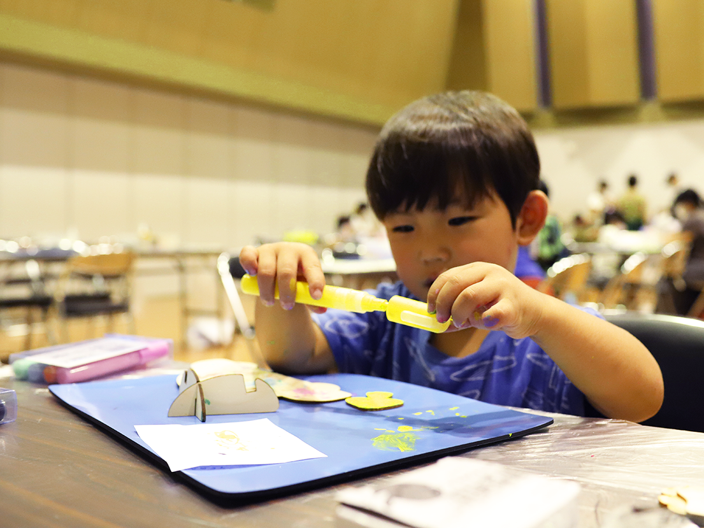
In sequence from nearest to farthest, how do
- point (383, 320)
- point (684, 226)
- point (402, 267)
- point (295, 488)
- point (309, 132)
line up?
point (295, 488) → point (402, 267) → point (383, 320) → point (684, 226) → point (309, 132)

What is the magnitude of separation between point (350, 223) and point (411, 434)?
242 inches

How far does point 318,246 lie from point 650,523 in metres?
4.36

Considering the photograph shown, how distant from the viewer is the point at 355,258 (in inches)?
150

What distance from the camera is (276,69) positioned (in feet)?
23.1

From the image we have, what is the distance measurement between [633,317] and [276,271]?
21.4 inches

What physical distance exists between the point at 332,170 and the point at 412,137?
795 cm

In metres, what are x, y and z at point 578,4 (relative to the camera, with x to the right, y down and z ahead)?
(3.14, -3.60, 8.11)

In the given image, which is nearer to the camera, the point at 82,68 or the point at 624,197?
the point at 82,68

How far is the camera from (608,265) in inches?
266

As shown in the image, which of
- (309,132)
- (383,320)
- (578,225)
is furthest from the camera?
(309,132)

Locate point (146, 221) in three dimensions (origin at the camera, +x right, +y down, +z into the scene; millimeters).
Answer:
(-2293, -476, 6593)

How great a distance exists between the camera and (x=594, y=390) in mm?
689

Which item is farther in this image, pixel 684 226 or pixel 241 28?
pixel 241 28

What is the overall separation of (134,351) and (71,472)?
418 mm

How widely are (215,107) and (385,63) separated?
2.51 m

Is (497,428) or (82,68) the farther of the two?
(82,68)

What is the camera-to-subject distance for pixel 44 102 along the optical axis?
227 inches

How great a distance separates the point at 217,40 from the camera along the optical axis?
6434mm

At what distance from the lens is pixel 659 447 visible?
19.1 inches

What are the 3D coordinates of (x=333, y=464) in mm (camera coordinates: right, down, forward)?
(-13, 147, 431)

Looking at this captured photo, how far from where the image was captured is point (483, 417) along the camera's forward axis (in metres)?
0.56

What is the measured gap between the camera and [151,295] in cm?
654
